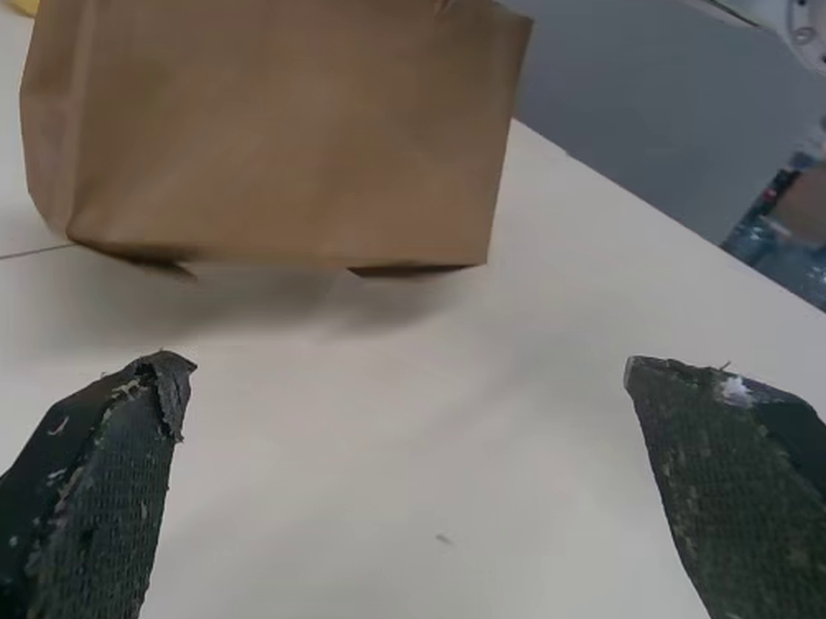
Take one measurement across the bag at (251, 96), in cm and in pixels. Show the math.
Physical size ≈ 21.5 cm
Opposite edges: (22, 96), (514, 96)
Apparent size = 514 - 22 = 492 px
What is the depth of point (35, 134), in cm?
24.2
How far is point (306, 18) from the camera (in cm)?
24.8
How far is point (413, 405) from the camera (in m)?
0.31
